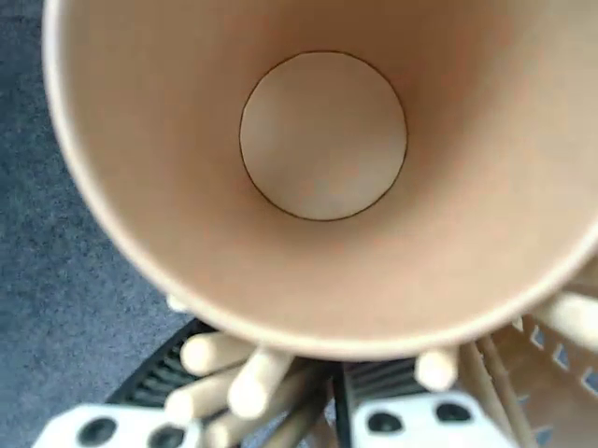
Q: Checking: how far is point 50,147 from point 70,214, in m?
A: About 0.042m apart.
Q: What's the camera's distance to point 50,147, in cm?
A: Somewhere near 25.6cm.
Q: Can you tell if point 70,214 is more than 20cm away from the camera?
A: Yes.
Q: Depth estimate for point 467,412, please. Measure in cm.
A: Roughly 7.5cm from the viewpoint.
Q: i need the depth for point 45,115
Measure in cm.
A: Looks like 25.4cm.
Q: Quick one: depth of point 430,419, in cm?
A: I'd estimate 7.3cm.
